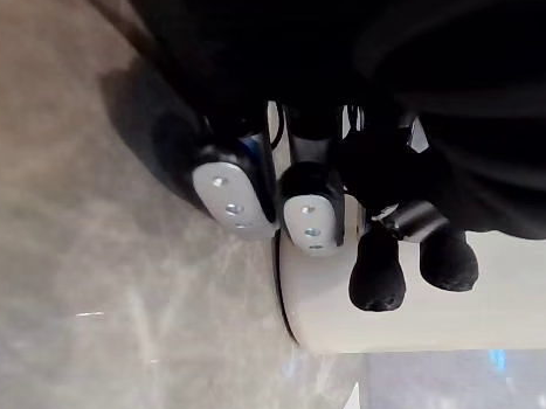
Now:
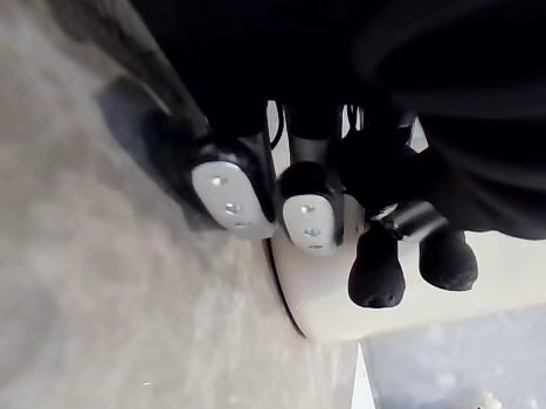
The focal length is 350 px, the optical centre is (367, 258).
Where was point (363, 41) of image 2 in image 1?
on the gripper
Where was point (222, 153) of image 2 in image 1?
on the gripper
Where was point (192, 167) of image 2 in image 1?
on the gripper
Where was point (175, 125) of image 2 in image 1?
on the gripper
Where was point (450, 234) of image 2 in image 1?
on the gripper
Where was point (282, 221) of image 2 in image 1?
on the gripper
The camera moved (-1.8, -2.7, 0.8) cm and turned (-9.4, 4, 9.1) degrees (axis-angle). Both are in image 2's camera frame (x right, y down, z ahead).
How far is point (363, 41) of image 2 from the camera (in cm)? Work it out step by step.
Same point in image 1: it moves with the camera, so can't triangulate
Depth by eye ≈ 5.0 cm
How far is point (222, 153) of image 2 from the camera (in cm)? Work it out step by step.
Same point in image 1: it moves with the camera, so can't triangulate
Depth by eye ≈ 8.2 cm
